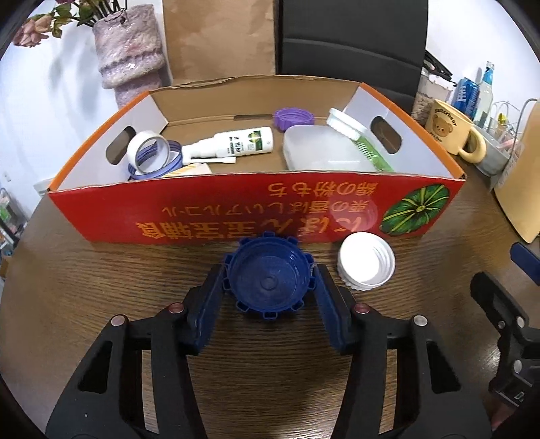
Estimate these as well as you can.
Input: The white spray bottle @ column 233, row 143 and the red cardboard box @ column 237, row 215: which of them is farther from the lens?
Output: My answer is the white spray bottle.
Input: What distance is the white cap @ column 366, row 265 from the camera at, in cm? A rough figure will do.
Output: Approximately 12 cm.
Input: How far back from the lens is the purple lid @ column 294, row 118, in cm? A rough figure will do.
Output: Looks like 24 cm.
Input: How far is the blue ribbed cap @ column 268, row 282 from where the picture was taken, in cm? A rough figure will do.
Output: The camera is 12 cm from the blue ribbed cap @ column 268, row 282.
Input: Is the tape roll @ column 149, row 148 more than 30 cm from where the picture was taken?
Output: no
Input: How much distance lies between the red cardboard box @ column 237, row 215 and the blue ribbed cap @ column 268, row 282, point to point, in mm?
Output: I get 44 mm.
